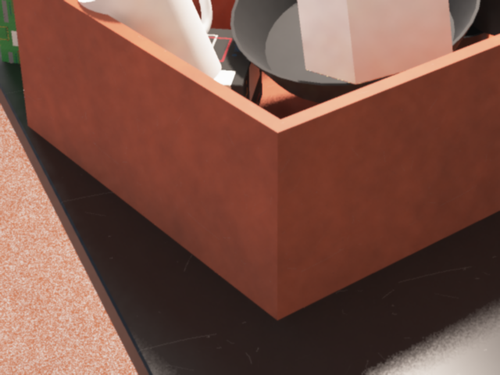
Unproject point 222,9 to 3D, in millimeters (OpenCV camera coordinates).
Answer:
(-29, -189, 1337)

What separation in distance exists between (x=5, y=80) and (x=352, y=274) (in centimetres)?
50.6

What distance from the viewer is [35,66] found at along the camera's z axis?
3.931 ft

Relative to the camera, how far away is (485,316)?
0.993m

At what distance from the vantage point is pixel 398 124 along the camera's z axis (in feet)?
3.222

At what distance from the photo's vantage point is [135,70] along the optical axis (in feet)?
3.414

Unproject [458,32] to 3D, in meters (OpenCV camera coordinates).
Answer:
(0.198, -0.147, 1.192)

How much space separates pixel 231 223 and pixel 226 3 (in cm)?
40.6

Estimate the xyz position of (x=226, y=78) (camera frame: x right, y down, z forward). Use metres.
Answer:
(-0.022, -0.102, 1.177)

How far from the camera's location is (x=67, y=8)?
1.103 meters

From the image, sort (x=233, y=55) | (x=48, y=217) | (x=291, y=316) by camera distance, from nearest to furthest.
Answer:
1. (x=291, y=316)
2. (x=233, y=55)
3. (x=48, y=217)

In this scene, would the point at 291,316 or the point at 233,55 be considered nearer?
the point at 291,316

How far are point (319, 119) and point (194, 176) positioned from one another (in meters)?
0.144

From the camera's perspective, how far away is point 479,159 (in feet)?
3.507

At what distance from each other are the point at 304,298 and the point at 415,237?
0.121 m

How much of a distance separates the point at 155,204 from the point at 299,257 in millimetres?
173

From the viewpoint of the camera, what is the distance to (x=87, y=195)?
1149 millimetres

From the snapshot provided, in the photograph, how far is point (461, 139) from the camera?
1041 millimetres

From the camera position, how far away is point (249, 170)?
3.114ft

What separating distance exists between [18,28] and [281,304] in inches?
16.01

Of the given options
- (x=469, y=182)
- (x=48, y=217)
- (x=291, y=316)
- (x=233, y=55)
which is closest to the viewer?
(x=291, y=316)

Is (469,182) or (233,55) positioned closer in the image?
(469,182)

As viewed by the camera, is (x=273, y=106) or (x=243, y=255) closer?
(x=243, y=255)
